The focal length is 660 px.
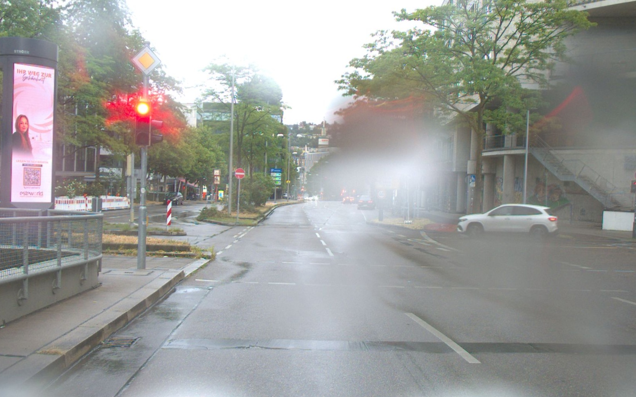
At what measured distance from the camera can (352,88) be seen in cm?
4620

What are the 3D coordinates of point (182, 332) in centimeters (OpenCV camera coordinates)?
(-159, 151, 773)

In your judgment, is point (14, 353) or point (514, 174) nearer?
point (14, 353)

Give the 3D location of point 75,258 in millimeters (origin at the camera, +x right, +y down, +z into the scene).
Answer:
(-3312, 777, 8965)

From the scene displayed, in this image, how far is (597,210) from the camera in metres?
41.3

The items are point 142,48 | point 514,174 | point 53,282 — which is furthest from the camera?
point 514,174

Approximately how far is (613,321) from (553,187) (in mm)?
37071

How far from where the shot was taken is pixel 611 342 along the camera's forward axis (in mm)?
7477

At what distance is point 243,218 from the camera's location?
138 ft

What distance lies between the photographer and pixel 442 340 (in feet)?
24.7

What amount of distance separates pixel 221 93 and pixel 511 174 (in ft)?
69.5

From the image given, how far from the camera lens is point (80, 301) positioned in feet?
28.1

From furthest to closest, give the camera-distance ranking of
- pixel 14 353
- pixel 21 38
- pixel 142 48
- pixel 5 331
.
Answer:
pixel 21 38
pixel 142 48
pixel 5 331
pixel 14 353

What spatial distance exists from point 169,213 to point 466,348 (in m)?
21.8

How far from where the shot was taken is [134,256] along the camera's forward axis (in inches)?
632

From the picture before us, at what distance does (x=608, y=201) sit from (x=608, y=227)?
1.52m

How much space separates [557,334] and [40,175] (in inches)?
527

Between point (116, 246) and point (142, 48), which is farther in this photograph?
point (116, 246)

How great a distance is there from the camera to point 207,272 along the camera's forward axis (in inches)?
533

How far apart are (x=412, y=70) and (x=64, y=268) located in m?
28.2

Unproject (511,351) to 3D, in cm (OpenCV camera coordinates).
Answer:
(205, 154, 701)

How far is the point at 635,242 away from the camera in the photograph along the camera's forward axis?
91.9 feet

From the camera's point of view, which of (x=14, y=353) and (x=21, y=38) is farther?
(x=21, y=38)
